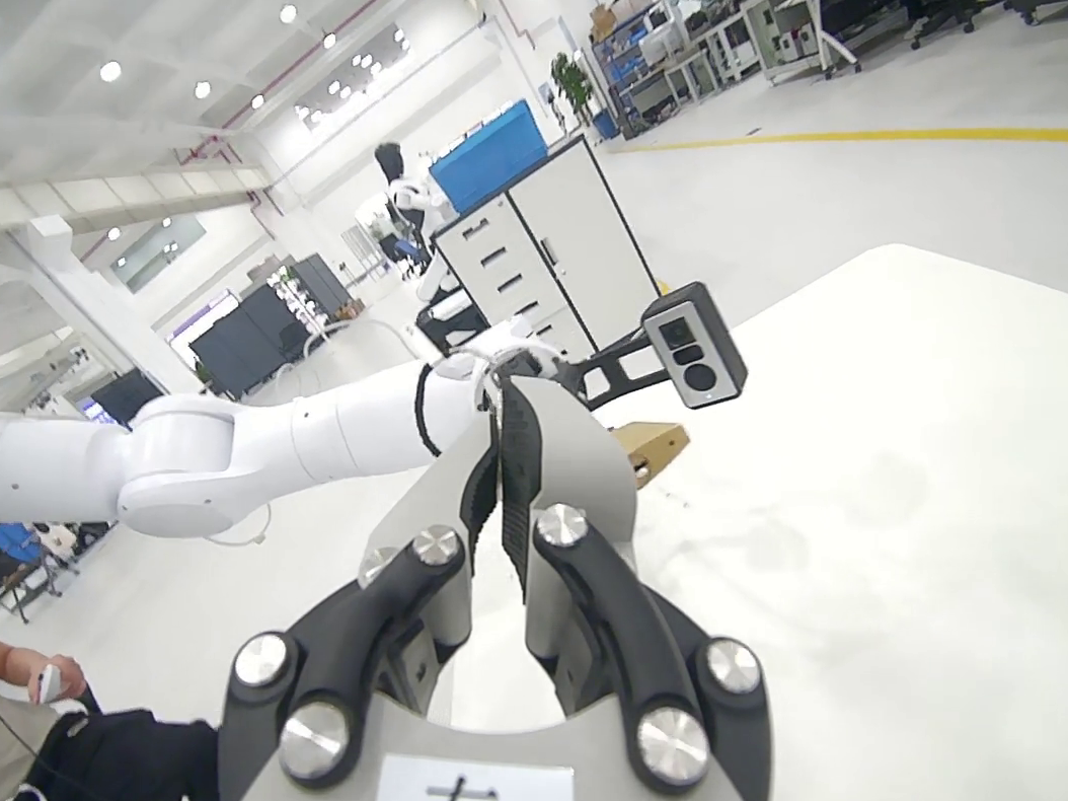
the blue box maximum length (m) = 0.45
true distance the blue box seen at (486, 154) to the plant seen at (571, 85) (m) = 4.93
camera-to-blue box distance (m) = 1.88
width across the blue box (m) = 0.23
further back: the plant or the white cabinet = plant
